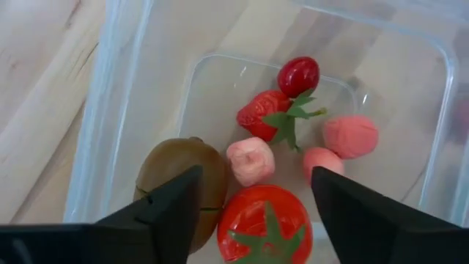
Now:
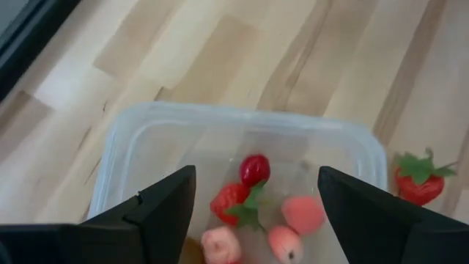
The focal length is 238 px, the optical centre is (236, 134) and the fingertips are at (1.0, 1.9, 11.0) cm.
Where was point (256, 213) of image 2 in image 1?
[293, 128]
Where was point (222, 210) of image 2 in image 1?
[256, 119]
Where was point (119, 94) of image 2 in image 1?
out of view
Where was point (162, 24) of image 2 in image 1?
out of view
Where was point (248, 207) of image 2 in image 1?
[292, 117]
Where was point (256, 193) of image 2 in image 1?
[302, 102]
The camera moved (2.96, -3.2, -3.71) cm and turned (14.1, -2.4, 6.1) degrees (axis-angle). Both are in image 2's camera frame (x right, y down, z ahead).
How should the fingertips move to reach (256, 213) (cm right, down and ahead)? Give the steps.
Same point in image 1: (293, 128)
Lens distortion: small
Without the rotation = (293, 128) rotated by (-14.1, 2.4, -6.1) degrees = (307, 181)
Disparity in x = 307 − 256 = 51 px
Pixels from centre = 307 − 236 = 71 px
Depth = (focal length × move right − pixels from centre × move ahead) ÷ disparity = (238 × 2.96 − 71 × (-3.71)) ÷ 51 = (704.48 − (-263.41)) ÷ 51 = 967.89 ÷ 51 = 19.0 cm
Right of the camera = (x − centre x) × depth ÷ focal length = (256 − 236) × 19.0 ÷ 238 = 1.6 cm
Down from the camera = (y − centre y) × depth ÷ focal length = (213 − 134) × 19.0 ÷ 238 = 6.3 cm
Offset = (right, down, depth) − fingertips = (1.6, 6.3, 19.0) − (1.0, 1.9, 11.0) = (0.6, 4.4, 8.0) cm
Between the fingers? no
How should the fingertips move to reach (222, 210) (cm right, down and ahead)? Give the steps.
Same point in image 1: (256, 119)
Lens distortion: small
Without the rotation = (256, 119) rotated by (-14.1, 2.4, -6.1) degrees = (268, 175)
Disparity in x = 268 − 222 = 46 px
Pixels from centre = 268 − 236 = 32 px
Depth = (focal length × move right − pixels from centre × move ahead) ÷ disparity = (238 × 2.96 − 32 × (-3.71)) ÷ 46 = (704.48 − (-118.72)) ÷ 46 = 823.2 ÷ 46 = 17.9 cm
Right of the camera = (x − centre x) × depth ÷ focal length = (222 − 236) × 17.9 ÷ 238 = -1.1 cm
Down from the camera = (y − centre y) × depth ÷ focal length = (210 − 134) × 17.9 ÷ 238 = 5.7 cm
Offset = (right, down, depth) − fingertips = (-1.1, 5.7, 17.9) − (1.0, 1.9, 11.0) = (-2.1, 3.8, 6.9) cm
Between the fingers? no
